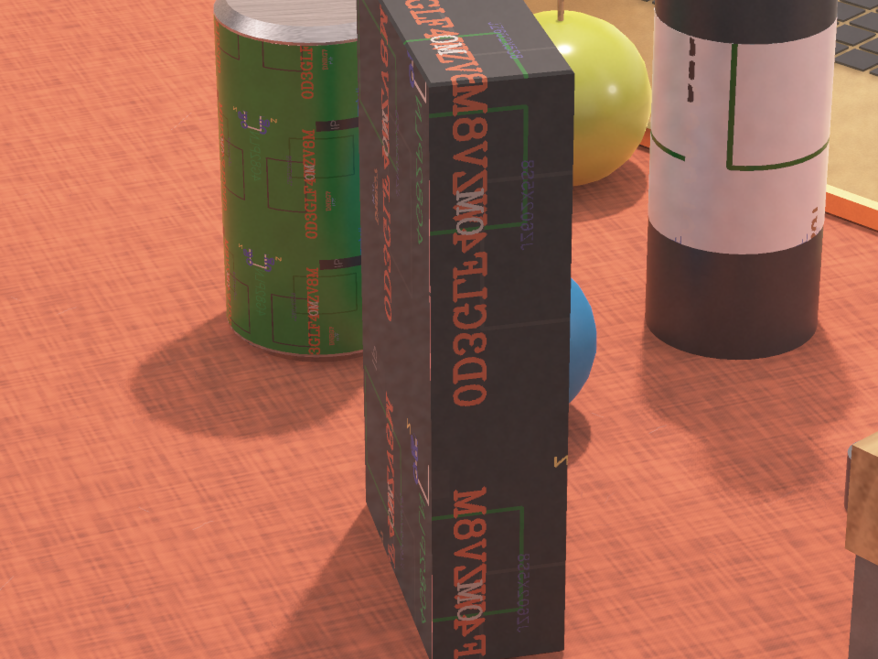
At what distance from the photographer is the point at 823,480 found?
91.6 cm

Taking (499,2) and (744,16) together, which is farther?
(744,16)

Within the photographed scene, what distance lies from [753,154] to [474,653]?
217 mm

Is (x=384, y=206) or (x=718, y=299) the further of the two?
(x=718, y=299)

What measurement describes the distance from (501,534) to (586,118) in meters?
0.298

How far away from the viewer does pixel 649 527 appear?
89.2cm

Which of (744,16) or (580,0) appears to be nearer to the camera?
(744,16)

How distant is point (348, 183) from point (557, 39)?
0.155 metres

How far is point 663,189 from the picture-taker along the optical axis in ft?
3.197

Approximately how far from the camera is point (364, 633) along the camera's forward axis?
841mm

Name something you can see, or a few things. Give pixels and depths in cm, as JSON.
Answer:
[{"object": "can", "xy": [291, 175], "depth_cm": 95.1}]

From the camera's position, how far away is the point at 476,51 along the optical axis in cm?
76.0

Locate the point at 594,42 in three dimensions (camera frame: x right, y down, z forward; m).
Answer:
(0.058, -0.106, 1.079)

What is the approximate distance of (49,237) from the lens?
42.27 inches

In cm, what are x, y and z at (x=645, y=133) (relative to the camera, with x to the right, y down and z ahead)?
(8.1, -7.7, 113.6)

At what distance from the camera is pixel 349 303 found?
974 mm

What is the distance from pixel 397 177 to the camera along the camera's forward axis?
2.610 ft

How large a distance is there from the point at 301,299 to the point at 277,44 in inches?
3.60
